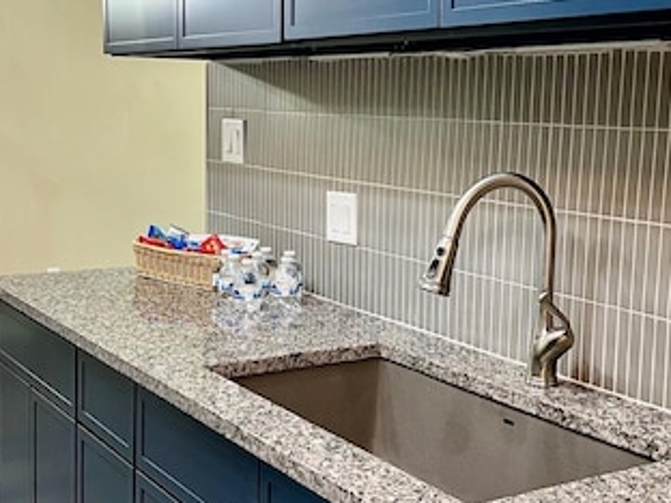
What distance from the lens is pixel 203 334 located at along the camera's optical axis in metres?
2.15

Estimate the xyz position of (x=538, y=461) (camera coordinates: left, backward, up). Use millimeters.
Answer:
(-343, -1745, -355)

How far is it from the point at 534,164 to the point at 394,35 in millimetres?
377

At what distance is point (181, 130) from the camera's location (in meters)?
6.38

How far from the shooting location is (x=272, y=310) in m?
2.41

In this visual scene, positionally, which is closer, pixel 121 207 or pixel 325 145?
pixel 325 145

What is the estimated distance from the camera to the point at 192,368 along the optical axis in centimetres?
187

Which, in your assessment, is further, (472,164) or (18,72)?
(18,72)

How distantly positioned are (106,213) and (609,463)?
4925mm

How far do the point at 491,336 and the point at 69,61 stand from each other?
4.49 metres

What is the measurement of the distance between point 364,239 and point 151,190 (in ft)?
13.5

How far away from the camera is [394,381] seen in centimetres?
209

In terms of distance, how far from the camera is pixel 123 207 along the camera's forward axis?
622 centimetres

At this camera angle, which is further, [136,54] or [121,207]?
[121,207]

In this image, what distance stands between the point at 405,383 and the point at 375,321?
11.5 inches

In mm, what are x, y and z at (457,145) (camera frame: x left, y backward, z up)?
(-249, -2107, 220)

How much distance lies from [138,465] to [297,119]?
3.39 feet

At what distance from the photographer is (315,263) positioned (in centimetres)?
258

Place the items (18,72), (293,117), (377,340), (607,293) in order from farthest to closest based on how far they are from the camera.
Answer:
(18,72), (293,117), (377,340), (607,293)

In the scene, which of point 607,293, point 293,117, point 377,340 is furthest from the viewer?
point 293,117

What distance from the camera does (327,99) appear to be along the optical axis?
2.50m

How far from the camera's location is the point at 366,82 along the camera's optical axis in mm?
2369

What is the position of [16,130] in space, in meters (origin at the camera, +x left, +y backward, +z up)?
(1.84, -5.77, 0.70)
